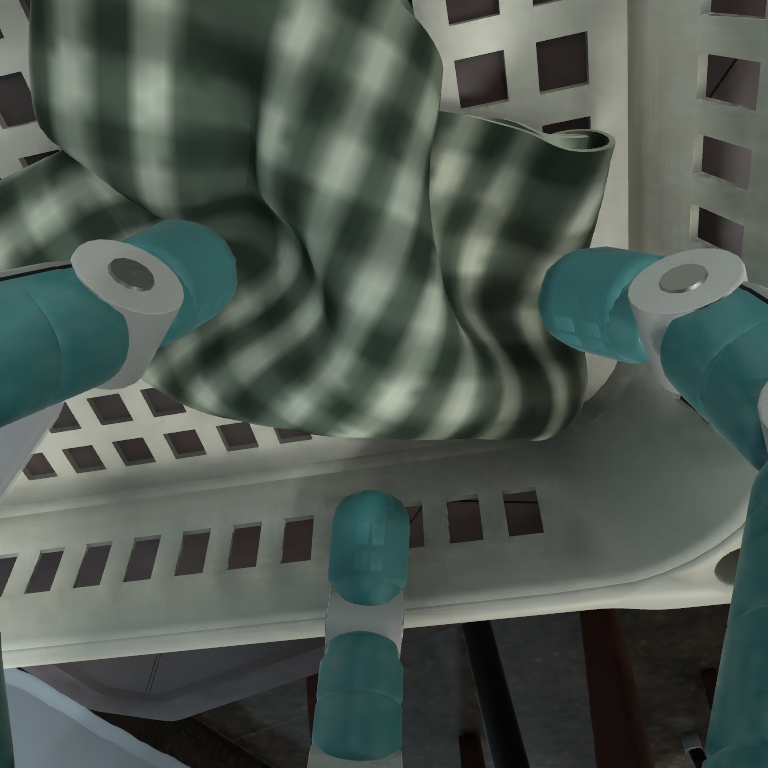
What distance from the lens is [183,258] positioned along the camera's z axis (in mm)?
107

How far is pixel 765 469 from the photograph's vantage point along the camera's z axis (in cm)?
7.2

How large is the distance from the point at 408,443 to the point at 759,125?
119mm

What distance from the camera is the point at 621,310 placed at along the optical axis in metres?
0.10

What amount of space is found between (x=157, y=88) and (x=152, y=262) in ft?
0.12

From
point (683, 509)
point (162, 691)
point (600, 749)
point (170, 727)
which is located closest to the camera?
point (683, 509)

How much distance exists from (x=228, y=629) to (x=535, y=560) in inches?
3.21

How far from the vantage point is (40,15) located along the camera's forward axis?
116mm

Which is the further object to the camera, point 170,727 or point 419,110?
point 170,727

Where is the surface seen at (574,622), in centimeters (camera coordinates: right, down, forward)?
(30.1, 37.6, 107.0)

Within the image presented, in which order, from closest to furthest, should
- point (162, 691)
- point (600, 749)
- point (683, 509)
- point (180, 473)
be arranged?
point (683, 509) < point (180, 473) < point (162, 691) < point (600, 749)

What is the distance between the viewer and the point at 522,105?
14.4 cm

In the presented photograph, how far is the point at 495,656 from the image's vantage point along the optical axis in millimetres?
532

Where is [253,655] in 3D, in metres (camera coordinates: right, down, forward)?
(-0.052, 0.109, 0.271)

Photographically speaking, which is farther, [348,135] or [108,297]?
[348,135]

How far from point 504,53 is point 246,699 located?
1.30 meters

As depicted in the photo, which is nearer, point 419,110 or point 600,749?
point 419,110

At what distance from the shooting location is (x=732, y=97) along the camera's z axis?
0.471ft

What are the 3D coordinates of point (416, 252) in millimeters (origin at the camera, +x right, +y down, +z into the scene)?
(6, -24, 122)

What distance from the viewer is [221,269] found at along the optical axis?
11.5 cm

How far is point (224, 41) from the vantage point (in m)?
0.12

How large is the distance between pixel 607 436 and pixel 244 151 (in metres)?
0.12

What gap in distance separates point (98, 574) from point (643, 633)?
1.04m
